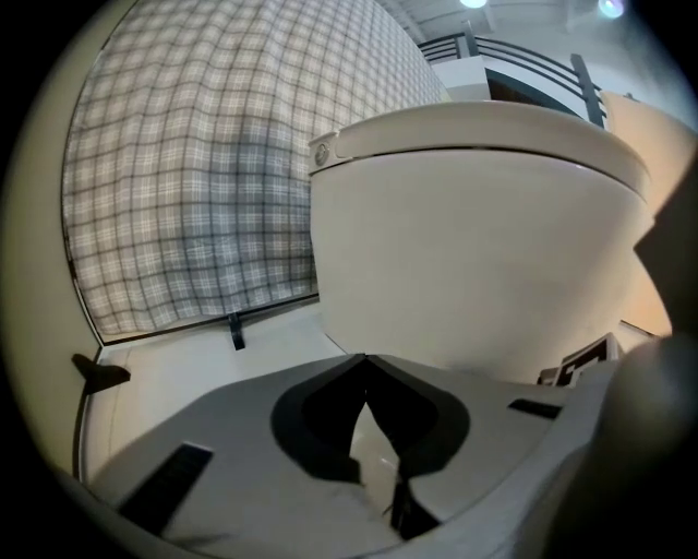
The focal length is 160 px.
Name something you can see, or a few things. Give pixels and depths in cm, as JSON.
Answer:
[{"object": "toilet bowl", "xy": [470, 240], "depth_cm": 15.7}]

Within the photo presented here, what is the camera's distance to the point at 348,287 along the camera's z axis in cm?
31.9

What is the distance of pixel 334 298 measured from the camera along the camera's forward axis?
36.4 centimetres

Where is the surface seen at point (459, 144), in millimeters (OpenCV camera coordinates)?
(111, -142, 131)

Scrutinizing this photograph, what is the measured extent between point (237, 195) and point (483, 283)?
52.7 cm

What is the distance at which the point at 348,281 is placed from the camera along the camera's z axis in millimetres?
315

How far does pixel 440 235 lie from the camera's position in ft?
0.589

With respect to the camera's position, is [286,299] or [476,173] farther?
[286,299]

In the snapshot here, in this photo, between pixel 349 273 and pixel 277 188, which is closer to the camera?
pixel 349 273

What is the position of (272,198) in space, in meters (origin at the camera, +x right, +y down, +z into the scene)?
(-0.229, -0.213, 0.392)

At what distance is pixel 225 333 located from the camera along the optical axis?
1.214 ft

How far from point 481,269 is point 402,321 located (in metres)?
0.138

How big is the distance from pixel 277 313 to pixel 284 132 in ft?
1.799

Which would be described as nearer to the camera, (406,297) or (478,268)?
(478,268)

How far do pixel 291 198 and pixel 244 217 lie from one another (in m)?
0.140

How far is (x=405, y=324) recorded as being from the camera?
248 mm

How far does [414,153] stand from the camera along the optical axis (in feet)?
0.554

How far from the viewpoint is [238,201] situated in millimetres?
346
